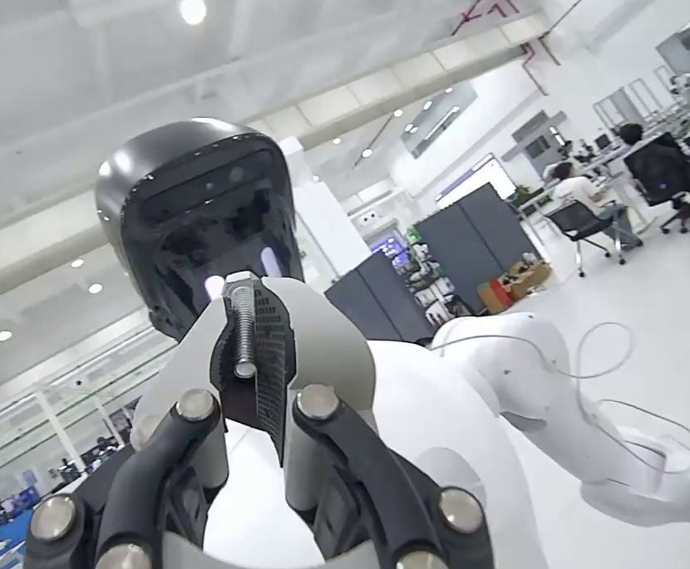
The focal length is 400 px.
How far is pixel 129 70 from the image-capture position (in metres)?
3.56

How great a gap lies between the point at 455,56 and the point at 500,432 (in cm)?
751.3

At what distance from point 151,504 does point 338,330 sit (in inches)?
2.35

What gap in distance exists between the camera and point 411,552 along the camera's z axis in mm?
61

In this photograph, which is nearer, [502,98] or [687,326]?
[687,326]

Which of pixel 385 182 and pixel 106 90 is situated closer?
pixel 106 90

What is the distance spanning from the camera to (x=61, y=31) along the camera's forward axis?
113.04 inches

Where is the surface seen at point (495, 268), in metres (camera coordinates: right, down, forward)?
(1.526, -0.147, 4.456)

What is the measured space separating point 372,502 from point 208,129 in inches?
11.82

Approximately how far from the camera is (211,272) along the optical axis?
1.014ft

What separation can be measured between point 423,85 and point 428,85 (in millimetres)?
149

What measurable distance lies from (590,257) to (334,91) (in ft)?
13.21

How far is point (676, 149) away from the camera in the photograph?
381.4 cm

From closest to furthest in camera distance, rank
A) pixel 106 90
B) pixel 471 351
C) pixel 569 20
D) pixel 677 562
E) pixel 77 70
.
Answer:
pixel 471 351 < pixel 677 562 < pixel 77 70 < pixel 106 90 < pixel 569 20

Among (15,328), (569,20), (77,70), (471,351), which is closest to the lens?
(471,351)

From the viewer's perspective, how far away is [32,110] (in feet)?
10.56

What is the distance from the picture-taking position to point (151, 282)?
290 millimetres

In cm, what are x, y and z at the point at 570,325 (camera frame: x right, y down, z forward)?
(192.4, 36.7, 370.3)

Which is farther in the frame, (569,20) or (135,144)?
(569,20)

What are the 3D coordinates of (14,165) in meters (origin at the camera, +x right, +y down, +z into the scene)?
(-3.223, -1.177, 3.427)

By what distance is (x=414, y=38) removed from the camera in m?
6.20

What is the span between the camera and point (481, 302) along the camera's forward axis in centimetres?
439.4

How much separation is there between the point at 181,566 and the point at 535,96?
8.70 m
